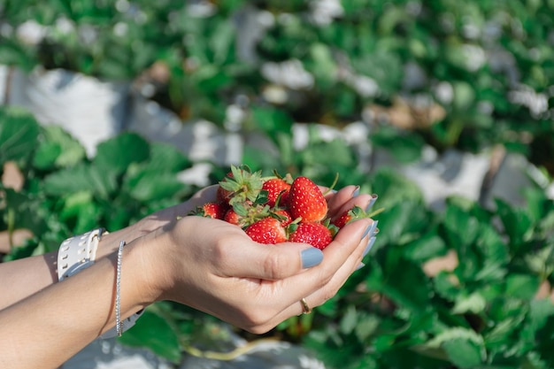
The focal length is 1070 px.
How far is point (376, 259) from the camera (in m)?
1.020
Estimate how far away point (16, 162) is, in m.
1.063
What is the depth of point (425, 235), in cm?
104.9
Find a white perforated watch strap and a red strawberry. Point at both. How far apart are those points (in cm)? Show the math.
White perforated watch strap: at (83, 259), depth ≈ 83.9 cm
Red strawberry: at (306, 201), depth ≈ 80.0 cm
Gap across the image ≈ 17.9 cm
Depth gap = 83.9 - 80.0 = 3.9 cm
Distance = sqrt(gap across the image^2 + depth gap^2) = sqrt(17.9^2 + 3.9^2) = 18.3 cm
